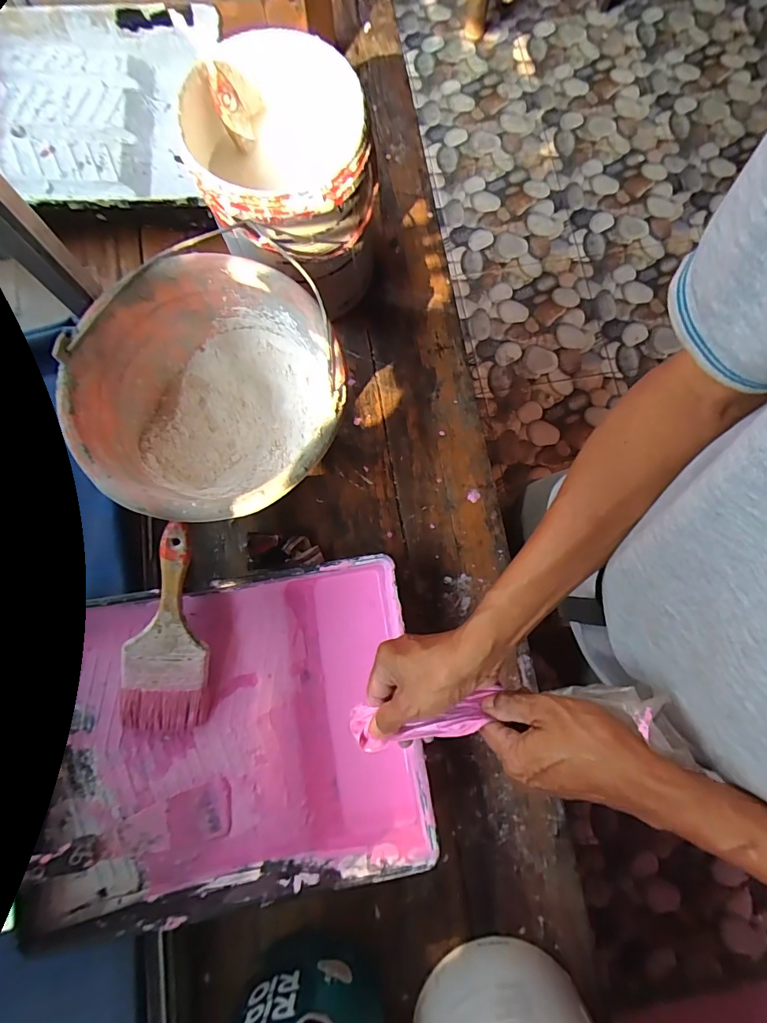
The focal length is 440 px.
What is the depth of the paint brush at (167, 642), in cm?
40.9
